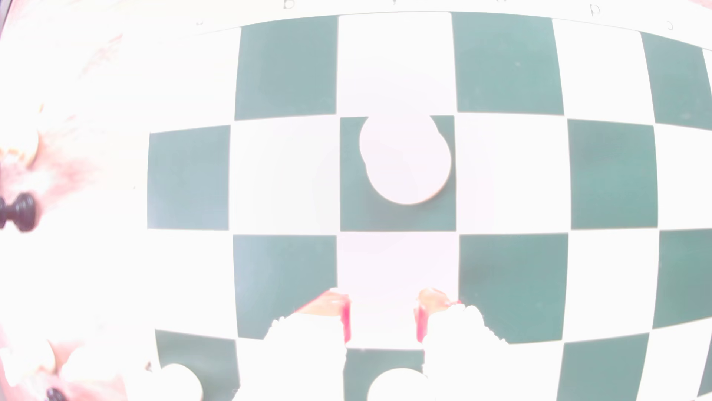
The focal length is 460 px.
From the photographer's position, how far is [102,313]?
15.7 centimetres

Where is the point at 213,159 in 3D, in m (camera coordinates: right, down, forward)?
(-0.056, -0.018, 0.150)

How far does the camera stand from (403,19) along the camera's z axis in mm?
142

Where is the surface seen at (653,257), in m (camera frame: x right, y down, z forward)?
(0.099, 0.017, 0.132)

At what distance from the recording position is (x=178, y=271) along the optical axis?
152 mm

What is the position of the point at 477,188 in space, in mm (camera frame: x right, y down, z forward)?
(32, -7, 140)

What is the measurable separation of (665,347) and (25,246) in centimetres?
29.4

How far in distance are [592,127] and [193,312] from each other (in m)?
0.15

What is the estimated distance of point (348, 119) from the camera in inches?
5.70

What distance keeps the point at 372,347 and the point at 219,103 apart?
0.323 ft

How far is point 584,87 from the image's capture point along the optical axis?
0.14 meters

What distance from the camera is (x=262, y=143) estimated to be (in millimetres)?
148

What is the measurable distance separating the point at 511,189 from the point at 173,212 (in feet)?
0.38

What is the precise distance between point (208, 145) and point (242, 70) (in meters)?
0.03

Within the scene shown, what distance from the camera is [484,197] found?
140 mm

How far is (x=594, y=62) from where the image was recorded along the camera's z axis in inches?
5.31

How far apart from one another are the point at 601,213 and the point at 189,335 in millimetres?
151

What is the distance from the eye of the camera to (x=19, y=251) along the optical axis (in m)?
0.17
